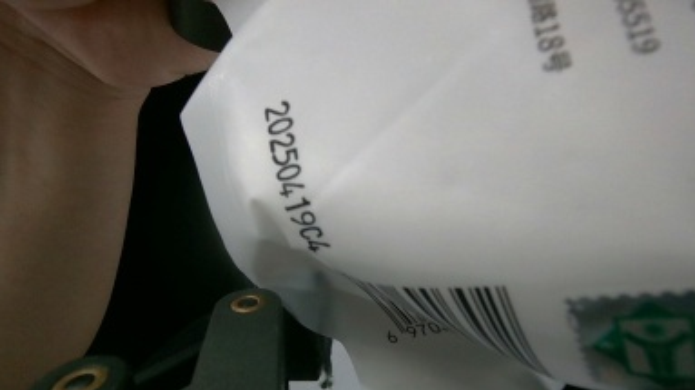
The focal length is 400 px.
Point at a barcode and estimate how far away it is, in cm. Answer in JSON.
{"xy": [472, 311], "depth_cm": 5.5}
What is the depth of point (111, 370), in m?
0.061
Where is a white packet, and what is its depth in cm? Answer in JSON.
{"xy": [476, 158], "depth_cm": 5.0}
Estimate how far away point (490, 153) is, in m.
0.050
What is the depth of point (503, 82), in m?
0.050
